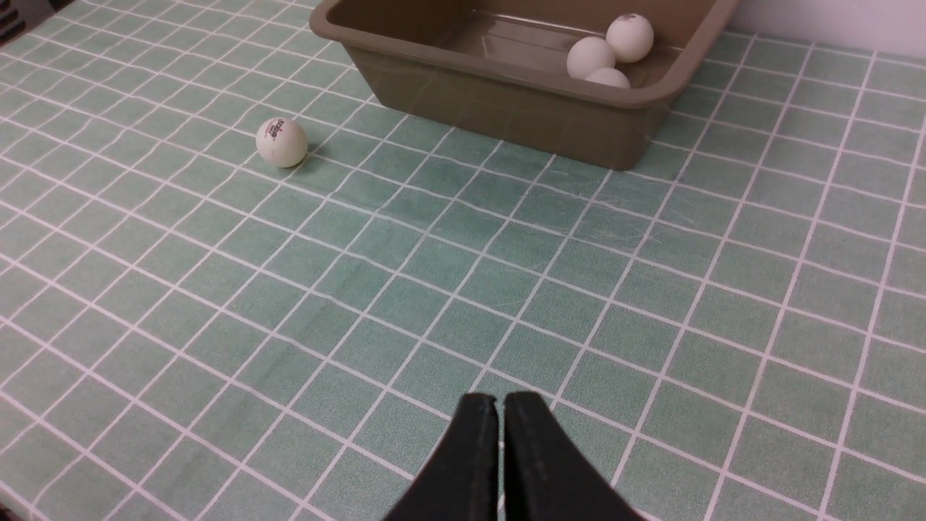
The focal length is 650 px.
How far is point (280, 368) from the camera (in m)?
0.43
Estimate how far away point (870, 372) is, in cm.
37.6
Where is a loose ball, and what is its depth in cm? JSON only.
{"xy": [282, 143], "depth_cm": 54.7}
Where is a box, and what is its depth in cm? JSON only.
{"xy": [506, 79], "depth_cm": 45.7}
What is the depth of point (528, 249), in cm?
47.1
